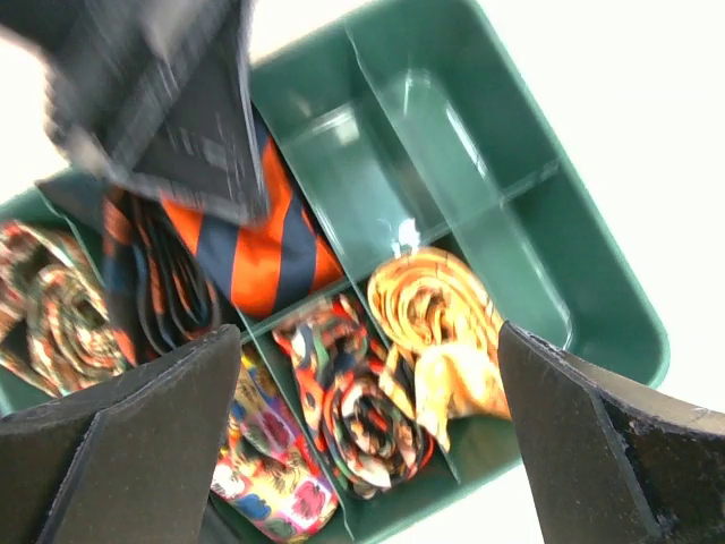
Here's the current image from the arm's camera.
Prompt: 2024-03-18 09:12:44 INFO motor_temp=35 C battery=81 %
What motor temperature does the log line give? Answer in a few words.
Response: 35 C

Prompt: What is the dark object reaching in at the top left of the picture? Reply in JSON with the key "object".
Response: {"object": "black strip of striped fabric, blurry and close to the camera"}

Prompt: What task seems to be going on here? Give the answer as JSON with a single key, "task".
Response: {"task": "sorting rolled and folded fabric items into a divided organizer"}

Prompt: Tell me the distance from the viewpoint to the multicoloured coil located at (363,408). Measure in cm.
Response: 22.6 cm

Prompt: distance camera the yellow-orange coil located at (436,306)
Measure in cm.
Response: 23.2 cm

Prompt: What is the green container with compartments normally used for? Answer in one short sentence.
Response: It is used to keep small items sorted and separate.

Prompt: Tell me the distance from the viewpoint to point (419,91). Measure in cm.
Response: 30.1 cm

